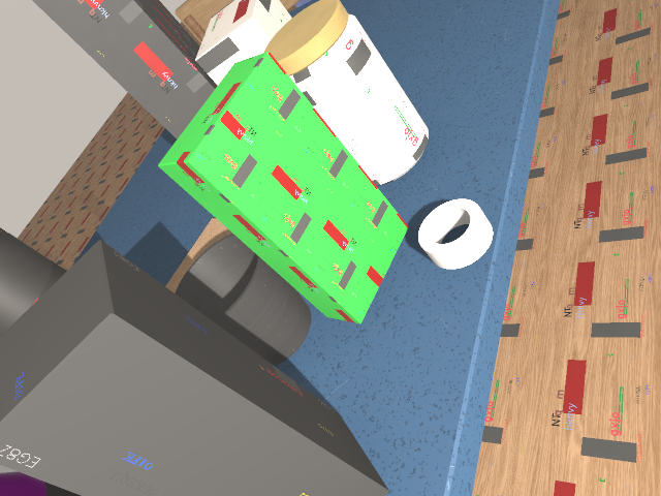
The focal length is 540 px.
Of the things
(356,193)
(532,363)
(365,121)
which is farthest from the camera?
(532,363)

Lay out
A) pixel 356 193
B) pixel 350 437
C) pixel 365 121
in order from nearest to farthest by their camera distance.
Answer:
1. pixel 350 437
2. pixel 356 193
3. pixel 365 121

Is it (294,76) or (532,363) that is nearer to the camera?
(294,76)

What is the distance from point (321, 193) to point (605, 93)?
4.933 ft

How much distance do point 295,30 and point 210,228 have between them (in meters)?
0.247

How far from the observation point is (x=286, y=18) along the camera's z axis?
1.733ft

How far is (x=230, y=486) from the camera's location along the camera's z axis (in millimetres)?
256

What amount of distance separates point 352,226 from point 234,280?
124 mm

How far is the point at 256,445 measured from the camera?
0.252 meters

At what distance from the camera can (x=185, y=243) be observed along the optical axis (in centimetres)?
66.0

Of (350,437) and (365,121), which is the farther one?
(365,121)

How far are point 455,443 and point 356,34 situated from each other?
299 mm

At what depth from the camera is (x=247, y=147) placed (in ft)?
1.069

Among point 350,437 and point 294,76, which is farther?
point 294,76

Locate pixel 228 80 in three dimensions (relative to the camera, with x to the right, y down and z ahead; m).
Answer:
(-0.065, -0.106, 0.344)

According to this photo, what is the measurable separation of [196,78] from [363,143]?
149 mm

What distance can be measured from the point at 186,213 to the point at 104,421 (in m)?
0.523

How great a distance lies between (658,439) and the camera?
97.8 cm

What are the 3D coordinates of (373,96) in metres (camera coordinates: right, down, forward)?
(0.034, -0.121, 0.433)

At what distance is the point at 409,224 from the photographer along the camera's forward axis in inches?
17.31

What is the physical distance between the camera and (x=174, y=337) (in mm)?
226

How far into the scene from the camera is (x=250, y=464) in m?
0.255

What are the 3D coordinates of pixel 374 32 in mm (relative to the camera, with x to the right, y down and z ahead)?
(57, -282, 709)
